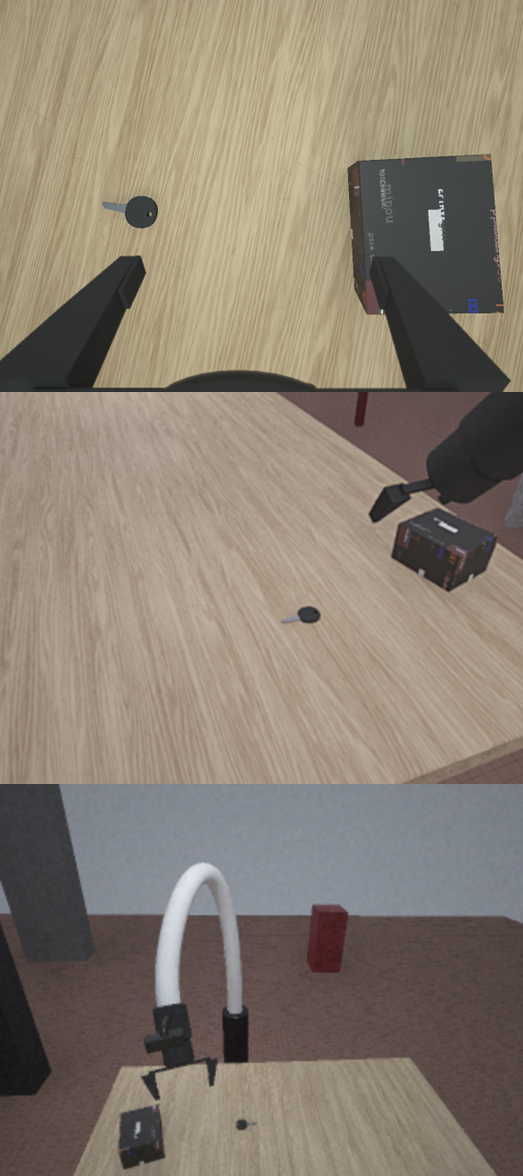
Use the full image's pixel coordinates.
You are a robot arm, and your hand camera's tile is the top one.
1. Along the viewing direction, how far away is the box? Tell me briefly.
About 18.8 cm from the camera.
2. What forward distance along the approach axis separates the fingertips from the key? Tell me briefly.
Roughly 10.5 cm.
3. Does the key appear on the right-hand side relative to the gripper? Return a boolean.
false
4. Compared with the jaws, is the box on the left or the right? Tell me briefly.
Easy: right.
